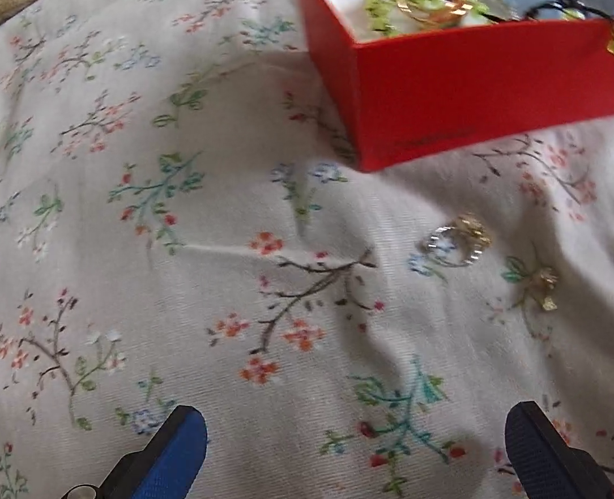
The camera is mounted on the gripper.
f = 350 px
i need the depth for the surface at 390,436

4.4 inches.

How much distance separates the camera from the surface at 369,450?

4.4 inches.

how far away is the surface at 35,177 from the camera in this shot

7.8 inches.

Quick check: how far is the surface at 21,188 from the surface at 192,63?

4.8 inches.

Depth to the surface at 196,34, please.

8.5 inches.

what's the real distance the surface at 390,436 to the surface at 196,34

9.0 inches.

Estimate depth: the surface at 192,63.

7.9 inches.

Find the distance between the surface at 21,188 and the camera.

7.9 inches.

